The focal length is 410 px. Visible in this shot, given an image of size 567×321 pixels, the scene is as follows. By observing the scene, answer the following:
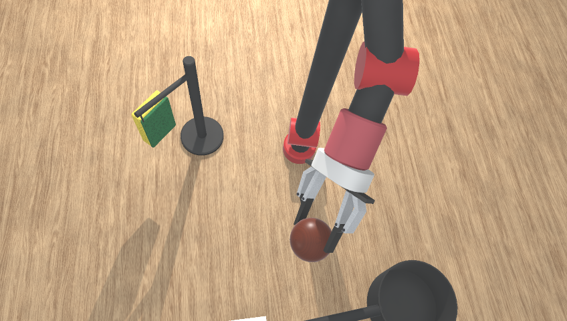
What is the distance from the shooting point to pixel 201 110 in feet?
3.119

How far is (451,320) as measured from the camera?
86.9 cm

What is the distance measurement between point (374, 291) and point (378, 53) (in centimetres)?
57.0

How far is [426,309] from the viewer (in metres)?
0.951

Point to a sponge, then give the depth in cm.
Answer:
[155,121], 82.2 cm

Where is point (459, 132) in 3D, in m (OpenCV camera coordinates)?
(0.491, -0.078, 1.162)

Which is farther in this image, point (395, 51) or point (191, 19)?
point (191, 19)

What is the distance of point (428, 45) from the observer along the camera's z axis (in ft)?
4.205

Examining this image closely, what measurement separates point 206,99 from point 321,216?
1.451 ft

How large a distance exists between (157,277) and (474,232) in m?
0.775

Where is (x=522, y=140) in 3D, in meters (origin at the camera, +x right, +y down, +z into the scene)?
(0.674, -0.056, 1.171)

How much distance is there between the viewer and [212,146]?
1.057 m

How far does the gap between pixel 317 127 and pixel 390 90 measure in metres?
0.431

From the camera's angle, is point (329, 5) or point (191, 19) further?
point (191, 19)

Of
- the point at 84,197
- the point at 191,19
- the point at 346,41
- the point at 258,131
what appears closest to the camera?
the point at 346,41

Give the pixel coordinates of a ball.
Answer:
(309, 239)

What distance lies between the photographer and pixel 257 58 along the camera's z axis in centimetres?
120.1

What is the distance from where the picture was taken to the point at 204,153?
1.049 meters

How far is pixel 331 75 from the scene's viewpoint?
0.716 m
